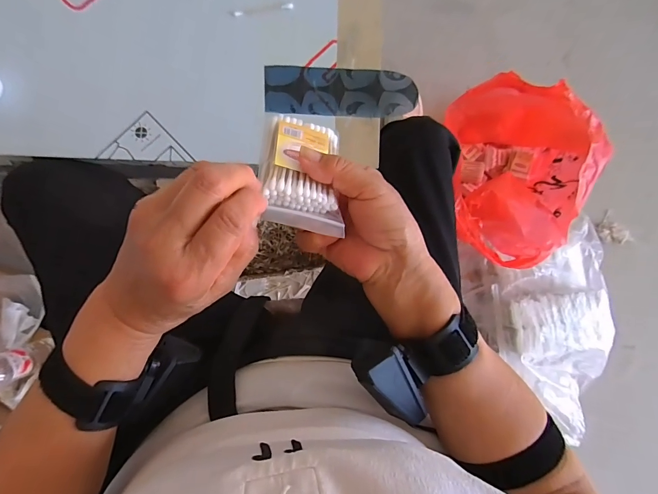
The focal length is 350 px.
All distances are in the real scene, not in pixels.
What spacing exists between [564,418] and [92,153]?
3.096ft

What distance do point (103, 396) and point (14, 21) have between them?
461 mm

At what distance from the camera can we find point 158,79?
0.422 meters

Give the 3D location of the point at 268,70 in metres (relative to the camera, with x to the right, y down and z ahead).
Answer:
(-0.076, -0.220, 0.432)

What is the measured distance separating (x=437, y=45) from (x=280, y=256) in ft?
2.204

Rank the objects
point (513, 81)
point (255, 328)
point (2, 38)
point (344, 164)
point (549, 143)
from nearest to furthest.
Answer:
point (344, 164)
point (255, 328)
point (2, 38)
point (513, 81)
point (549, 143)

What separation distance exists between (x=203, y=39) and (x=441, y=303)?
0.416 metres

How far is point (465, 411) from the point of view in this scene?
0.249 metres

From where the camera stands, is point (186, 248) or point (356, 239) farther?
point (356, 239)

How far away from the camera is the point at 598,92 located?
1093 mm

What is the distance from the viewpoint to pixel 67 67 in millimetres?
412

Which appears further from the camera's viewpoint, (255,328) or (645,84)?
(645,84)

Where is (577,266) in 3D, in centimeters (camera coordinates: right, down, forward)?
(55.5, 4.5, 77.3)

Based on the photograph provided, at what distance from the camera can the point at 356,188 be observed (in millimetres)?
234

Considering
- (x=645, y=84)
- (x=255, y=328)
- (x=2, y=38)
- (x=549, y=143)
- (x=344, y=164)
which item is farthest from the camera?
(x=645, y=84)

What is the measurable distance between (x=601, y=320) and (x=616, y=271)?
0.742 meters

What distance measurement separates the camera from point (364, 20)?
1.436 ft

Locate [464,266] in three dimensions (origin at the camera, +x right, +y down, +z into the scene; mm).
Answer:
(310, 44, 792)

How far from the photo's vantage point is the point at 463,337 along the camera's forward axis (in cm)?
24.5

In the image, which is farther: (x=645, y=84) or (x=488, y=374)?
(x=645, y=84)

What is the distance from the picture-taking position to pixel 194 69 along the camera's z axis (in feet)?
1.400

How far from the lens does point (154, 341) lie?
240 millimetres

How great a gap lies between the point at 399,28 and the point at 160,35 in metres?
0.702
